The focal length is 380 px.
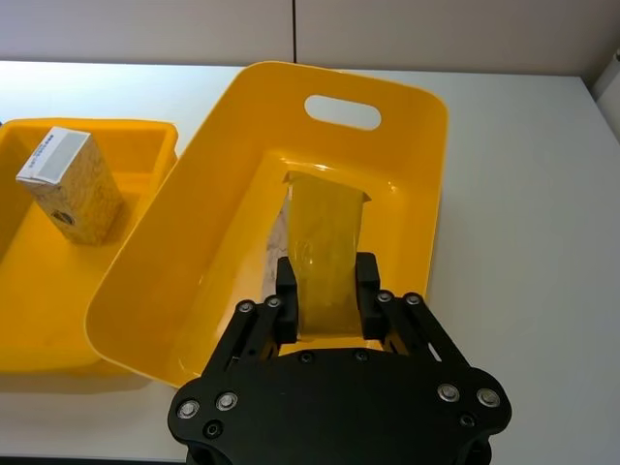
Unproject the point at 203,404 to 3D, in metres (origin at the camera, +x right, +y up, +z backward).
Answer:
(-0.031, -0.049, -0.107)

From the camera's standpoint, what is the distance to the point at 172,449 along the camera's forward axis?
11.96 inches

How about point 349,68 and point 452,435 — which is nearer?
point 452,435

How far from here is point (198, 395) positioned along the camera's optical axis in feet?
0.361

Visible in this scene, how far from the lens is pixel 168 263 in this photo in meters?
0.316

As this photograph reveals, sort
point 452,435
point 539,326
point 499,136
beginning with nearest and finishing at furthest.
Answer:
point 452,435 < point 539,326 < point 499,136

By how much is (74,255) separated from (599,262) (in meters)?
0.570

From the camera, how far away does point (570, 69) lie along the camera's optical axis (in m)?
0.529

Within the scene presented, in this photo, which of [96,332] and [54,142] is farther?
[54,142]

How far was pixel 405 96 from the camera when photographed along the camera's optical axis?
0.366m

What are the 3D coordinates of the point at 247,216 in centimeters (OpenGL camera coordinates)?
(-7.1, 1.7, -42.1)

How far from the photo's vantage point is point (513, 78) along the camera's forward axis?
58.9 centimetres

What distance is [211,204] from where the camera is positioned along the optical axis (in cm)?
37.2

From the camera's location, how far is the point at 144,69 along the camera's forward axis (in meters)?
0.549

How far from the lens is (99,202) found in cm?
37.3

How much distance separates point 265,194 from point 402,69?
0.917ft

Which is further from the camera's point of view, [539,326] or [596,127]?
[596,127]

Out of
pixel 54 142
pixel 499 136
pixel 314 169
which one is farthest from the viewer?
pixel 499 136

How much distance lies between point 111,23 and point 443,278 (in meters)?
0.533

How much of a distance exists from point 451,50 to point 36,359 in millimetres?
560

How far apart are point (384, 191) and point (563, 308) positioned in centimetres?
22.6

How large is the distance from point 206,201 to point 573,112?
1.799ft

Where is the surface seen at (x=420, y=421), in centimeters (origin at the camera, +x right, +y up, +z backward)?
(2.9, -5.0, -9.9)
